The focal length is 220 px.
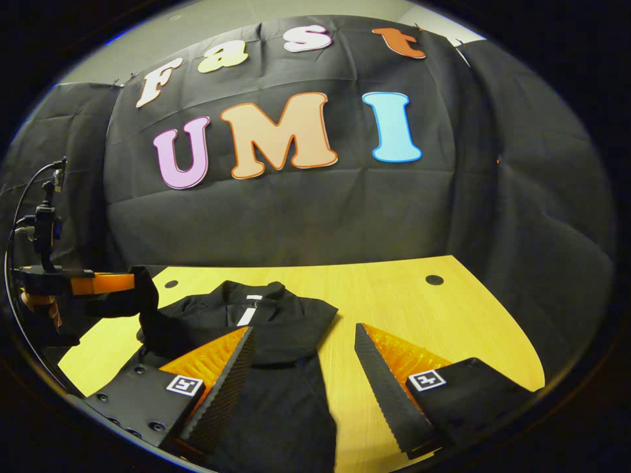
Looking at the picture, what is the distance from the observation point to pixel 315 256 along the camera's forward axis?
74.9 cm

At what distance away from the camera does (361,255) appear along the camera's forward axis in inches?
28.77

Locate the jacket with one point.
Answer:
(283, 326)

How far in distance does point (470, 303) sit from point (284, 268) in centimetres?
58.1

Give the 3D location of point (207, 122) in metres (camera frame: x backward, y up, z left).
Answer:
(-0.620, 0.489, 0.378)

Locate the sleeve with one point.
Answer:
(142, 305)

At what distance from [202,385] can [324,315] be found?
39.6cm

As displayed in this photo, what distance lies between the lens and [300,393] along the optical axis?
24.9 cm

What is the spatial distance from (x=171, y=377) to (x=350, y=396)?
0.981ft

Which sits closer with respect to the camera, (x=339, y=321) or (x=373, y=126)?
(x=339, y=321)

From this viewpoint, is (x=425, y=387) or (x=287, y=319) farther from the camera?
(x=287, y=319)

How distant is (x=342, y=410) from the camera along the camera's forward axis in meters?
0.211

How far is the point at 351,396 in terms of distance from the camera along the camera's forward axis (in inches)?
9.38

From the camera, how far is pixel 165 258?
0.810 meters

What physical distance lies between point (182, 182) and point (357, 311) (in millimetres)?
785

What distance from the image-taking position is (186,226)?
0.757 meters

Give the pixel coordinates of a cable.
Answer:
(17, 223)

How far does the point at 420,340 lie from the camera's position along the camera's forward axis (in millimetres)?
339

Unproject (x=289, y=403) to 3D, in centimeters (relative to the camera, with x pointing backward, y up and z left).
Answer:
(-22.8, -27.8, 3.3)

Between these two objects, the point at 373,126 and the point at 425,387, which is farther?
the point at 373,126
